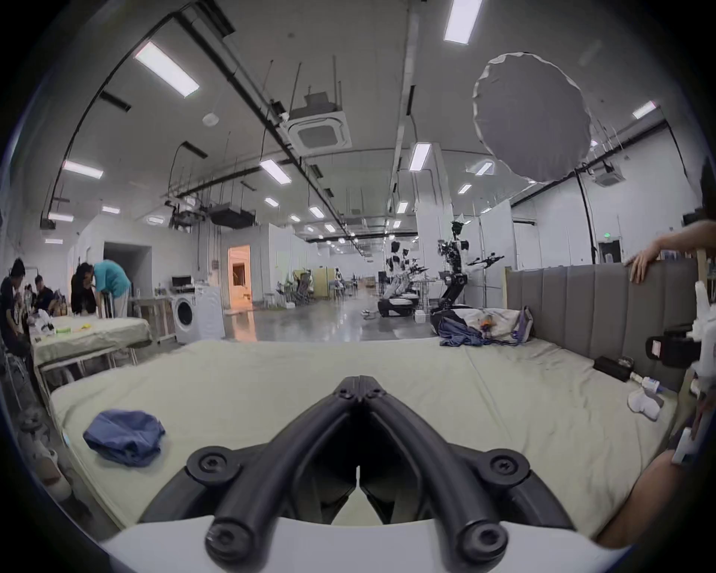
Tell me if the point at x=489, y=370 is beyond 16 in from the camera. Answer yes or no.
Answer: Yes.
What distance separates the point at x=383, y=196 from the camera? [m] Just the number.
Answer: 8.022
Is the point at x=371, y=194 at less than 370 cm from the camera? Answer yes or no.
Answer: No.
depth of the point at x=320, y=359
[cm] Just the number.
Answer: 88.2
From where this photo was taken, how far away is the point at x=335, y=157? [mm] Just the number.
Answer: 6407
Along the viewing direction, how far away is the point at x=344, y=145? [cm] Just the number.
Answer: 334.3
